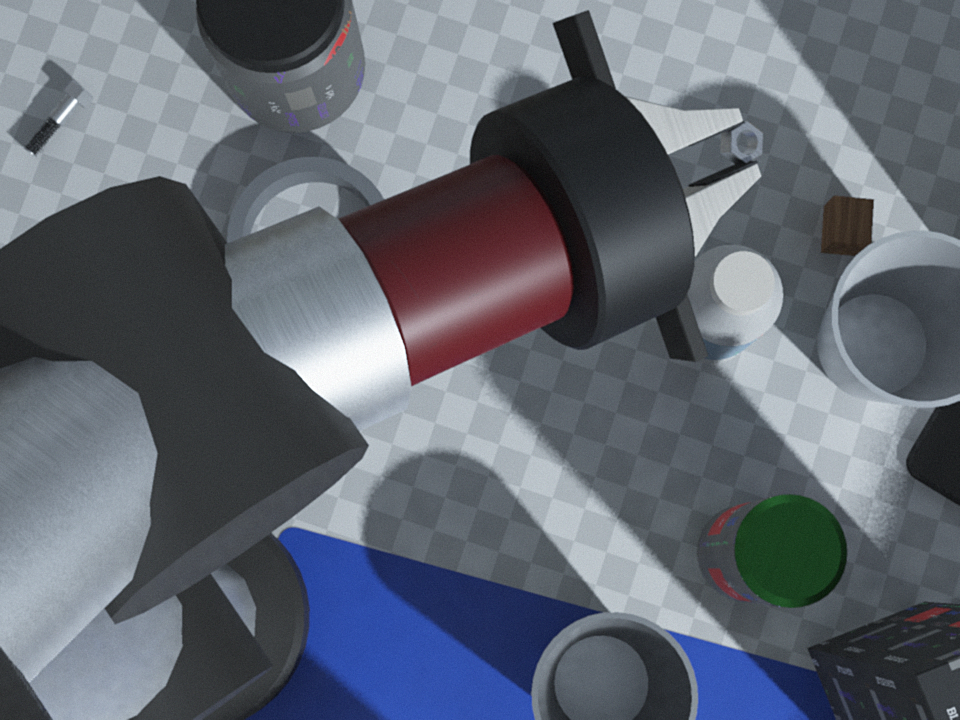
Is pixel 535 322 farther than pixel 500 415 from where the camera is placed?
No

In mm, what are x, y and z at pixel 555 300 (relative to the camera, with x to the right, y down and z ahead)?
(24, -19, 478)

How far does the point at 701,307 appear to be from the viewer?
76.7 centimetres

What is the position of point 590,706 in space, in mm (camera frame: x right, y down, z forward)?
(60, 189, 822)

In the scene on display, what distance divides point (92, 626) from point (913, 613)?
0.480 meters

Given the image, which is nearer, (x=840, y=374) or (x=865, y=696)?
(x=865, y=696)

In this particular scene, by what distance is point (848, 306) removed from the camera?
2.797 ft

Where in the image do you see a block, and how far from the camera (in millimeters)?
(847, 225), 836 millimeters

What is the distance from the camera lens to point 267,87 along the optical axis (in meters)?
0.784

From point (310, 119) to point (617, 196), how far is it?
1.364 ft

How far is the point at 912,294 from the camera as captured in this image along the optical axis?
83.7cm

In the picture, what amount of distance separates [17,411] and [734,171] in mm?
254

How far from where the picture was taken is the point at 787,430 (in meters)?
0.847

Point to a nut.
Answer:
(752, 143)

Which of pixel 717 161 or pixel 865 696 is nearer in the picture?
pixel 865 696

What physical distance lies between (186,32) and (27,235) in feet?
1.611

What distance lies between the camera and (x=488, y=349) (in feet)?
1.583

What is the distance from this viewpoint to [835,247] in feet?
2.766

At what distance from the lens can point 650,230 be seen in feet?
1.532
